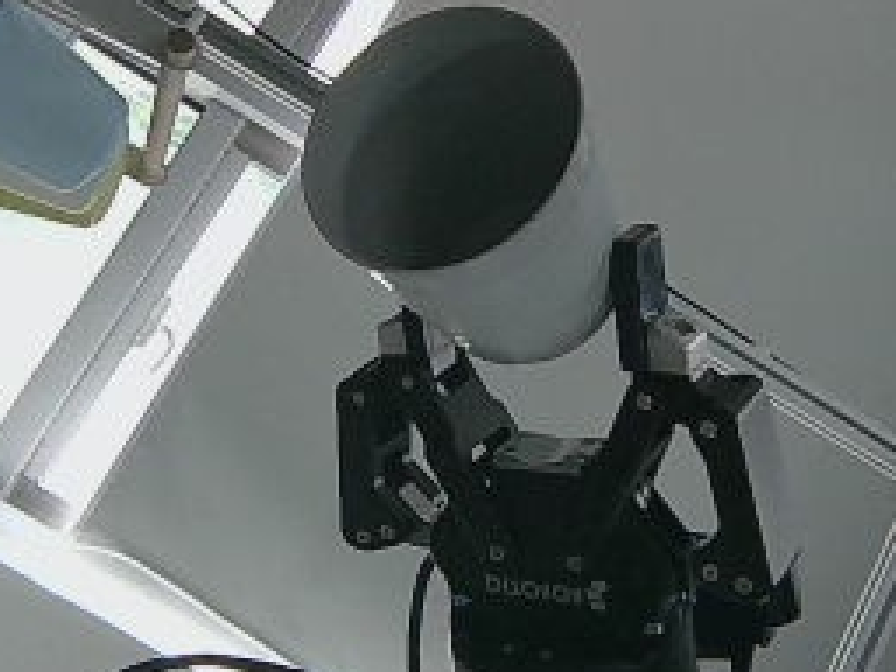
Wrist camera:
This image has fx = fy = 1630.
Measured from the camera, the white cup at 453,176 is 474 mm away.
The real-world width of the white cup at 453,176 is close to 83 mm.
